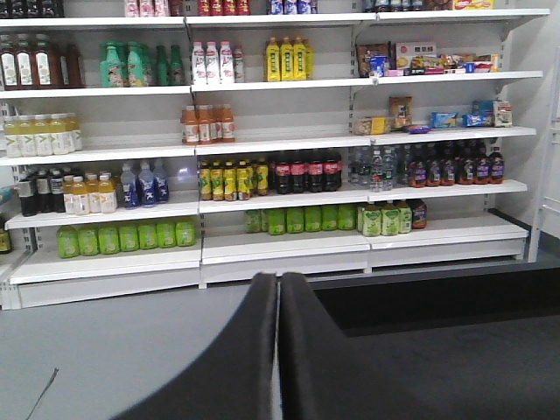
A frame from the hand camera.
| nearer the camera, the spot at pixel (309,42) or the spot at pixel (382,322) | the spot at pixel (382,322) |
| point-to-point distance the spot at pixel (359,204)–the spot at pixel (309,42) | 92 cm |
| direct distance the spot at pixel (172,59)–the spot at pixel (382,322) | 195 cm |
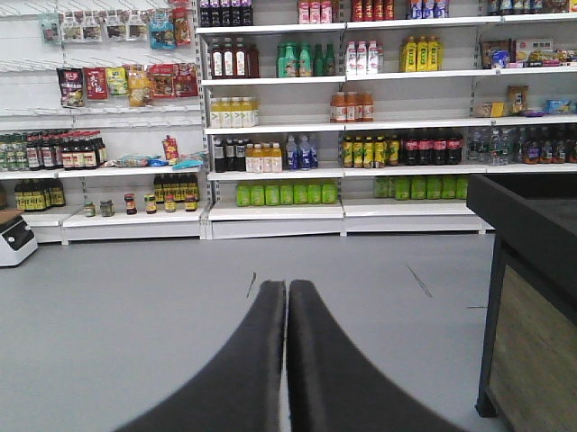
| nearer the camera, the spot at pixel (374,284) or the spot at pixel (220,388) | the spot at pixel (220,388) |
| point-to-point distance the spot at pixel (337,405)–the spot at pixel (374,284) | 222 cm |
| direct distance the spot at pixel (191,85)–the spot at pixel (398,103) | 138 cm |
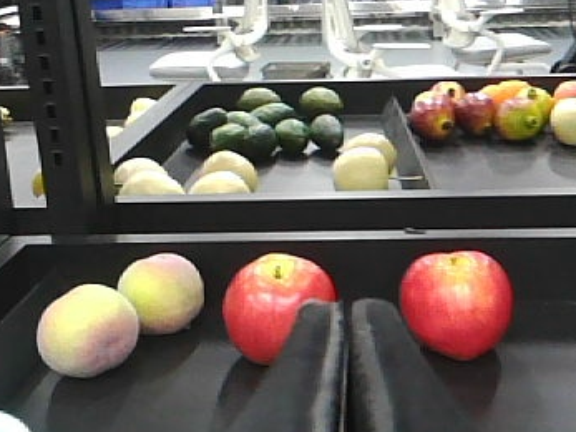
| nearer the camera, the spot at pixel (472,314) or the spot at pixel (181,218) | the spot at pixel (472,314) |
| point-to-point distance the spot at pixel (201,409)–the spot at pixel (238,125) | 74 cm |
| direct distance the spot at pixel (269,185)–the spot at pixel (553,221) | 44 cm |
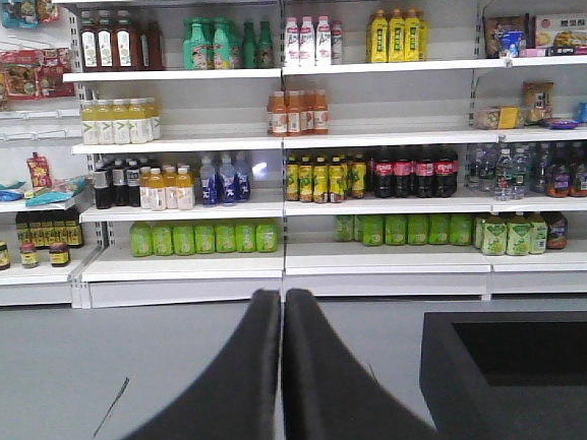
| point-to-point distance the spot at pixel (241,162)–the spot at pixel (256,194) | 21 cm |
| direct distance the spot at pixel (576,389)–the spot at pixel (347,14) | 198 cm |
